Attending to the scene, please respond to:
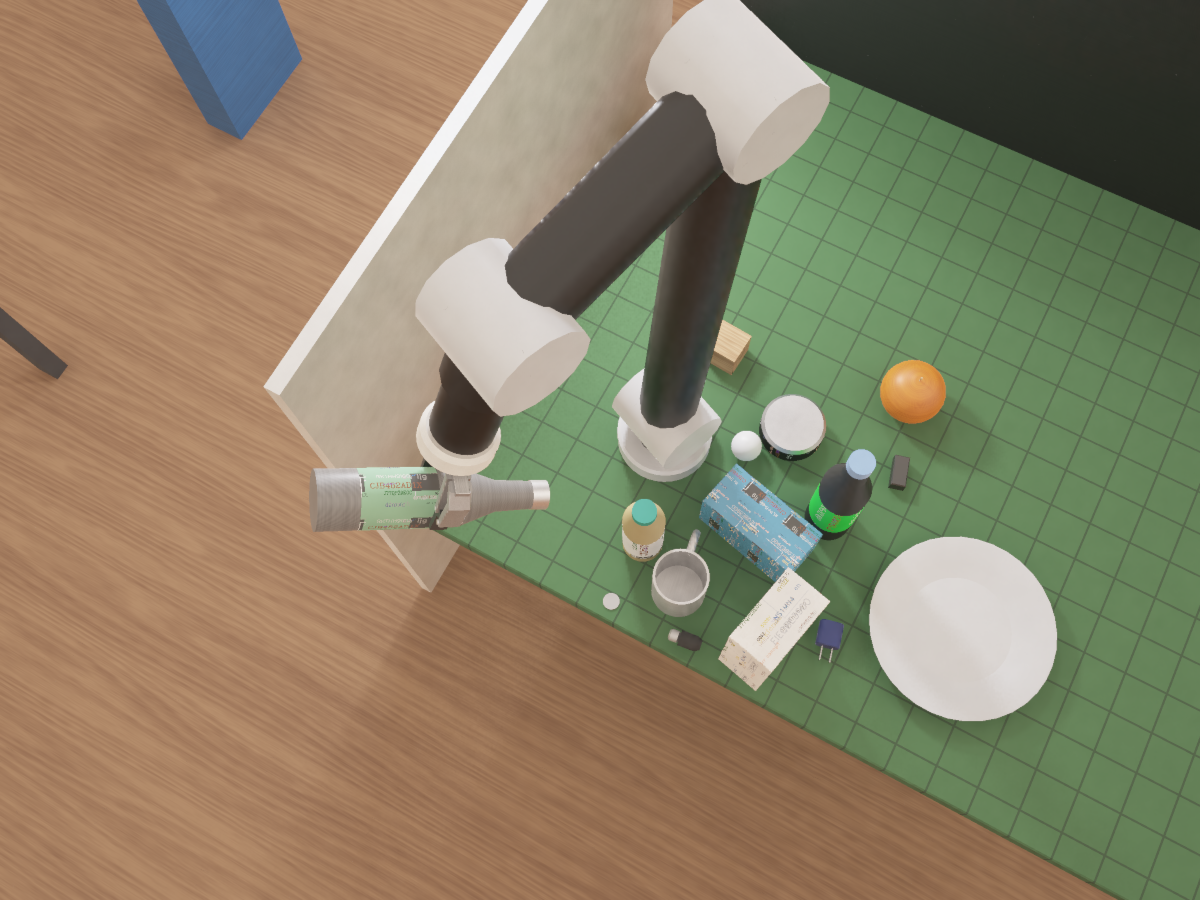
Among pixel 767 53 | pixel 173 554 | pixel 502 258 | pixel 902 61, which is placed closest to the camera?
pixel 767 53

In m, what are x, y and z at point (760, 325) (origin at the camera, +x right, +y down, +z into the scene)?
(0.222, -0.172, 1.584)

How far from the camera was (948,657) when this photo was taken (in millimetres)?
1427

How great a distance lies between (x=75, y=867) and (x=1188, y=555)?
1.83 m

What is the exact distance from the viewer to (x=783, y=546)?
139.9cm

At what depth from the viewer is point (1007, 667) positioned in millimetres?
1419

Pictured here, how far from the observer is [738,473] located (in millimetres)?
1431

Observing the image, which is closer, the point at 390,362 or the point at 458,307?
the point at 458,307

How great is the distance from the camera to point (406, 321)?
1406 mm

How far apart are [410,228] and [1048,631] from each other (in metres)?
0.91

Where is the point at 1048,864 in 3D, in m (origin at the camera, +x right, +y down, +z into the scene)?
(0.762, 0.704, 1.945)

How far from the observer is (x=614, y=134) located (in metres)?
1.83

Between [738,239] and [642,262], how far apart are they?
0.61 meters

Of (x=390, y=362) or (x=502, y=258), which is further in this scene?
(x=390, y=362)

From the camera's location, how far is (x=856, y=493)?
4.350 feet

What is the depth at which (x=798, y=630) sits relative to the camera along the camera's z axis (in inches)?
50.48

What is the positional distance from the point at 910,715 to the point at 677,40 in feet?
2.98
